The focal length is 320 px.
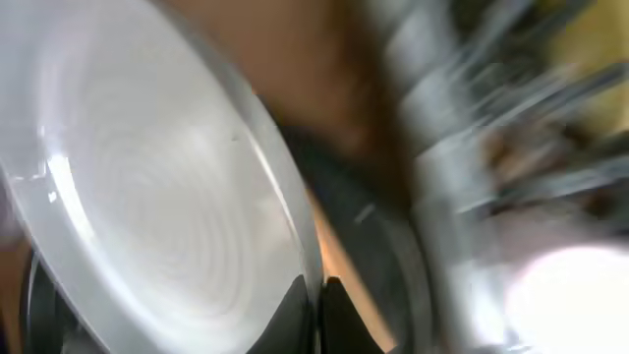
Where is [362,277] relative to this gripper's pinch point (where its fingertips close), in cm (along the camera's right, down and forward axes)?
(4.2, 5.0, 17.1)

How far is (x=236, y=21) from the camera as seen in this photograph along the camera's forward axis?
1.027 ft

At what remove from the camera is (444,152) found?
17.5cm

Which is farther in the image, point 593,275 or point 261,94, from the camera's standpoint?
point 261,94

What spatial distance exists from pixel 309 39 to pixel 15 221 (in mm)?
346

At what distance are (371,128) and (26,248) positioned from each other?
14.21 inches

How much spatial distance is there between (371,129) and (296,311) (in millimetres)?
231

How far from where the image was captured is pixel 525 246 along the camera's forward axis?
0.17 meters

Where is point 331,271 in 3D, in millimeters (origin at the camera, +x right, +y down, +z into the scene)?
(17, 80, 267)

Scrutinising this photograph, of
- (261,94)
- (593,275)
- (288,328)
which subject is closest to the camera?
(288,328)

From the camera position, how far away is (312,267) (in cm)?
8.5

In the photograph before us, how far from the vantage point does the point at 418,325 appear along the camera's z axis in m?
0.25

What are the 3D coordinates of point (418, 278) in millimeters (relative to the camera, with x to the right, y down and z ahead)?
(86, 83, 256)

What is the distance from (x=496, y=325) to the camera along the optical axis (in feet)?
0.54

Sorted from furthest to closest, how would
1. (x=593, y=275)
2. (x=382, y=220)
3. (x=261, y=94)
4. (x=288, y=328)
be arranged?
1. (x=261, y=94)
2. (x=382, y=220)
3. (x=593, y=275)
4. (x=288, y=328)

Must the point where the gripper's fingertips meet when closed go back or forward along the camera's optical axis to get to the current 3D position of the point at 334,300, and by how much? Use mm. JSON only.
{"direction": "back", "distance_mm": 20}

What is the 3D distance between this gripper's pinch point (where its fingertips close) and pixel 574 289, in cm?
14.4

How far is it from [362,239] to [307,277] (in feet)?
0.62

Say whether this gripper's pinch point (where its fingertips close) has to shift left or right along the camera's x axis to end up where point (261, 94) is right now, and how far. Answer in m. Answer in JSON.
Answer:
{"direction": "left", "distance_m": 0.047}

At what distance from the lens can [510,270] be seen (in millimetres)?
163

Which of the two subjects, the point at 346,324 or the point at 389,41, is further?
the point at 389,41

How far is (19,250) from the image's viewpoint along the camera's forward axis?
1.049 ft

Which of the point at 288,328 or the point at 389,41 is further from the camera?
the point at 389,41

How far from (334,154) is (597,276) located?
0.604 ft

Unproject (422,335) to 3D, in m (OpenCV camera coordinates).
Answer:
(0.087, 0.126, 0.250)

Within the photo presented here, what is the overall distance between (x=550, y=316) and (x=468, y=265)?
0.144ft

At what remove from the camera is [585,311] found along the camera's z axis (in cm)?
15.4
